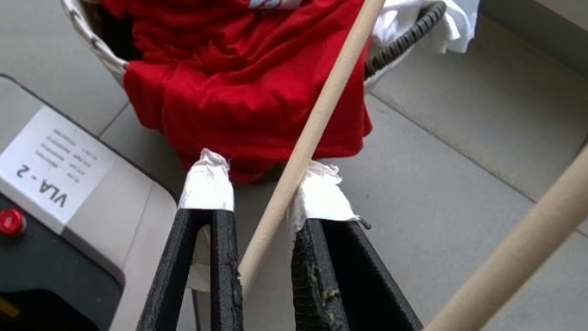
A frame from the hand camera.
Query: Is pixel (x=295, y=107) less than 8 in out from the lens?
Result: no
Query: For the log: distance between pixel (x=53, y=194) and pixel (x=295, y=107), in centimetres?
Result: 25.3 cm
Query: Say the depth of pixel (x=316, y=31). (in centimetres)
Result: 49.0 cm
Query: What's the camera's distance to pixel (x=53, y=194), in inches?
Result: 20.7 in
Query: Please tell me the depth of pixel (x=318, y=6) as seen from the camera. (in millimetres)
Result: 484 mm
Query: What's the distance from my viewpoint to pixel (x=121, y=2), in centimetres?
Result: 52.0 cm
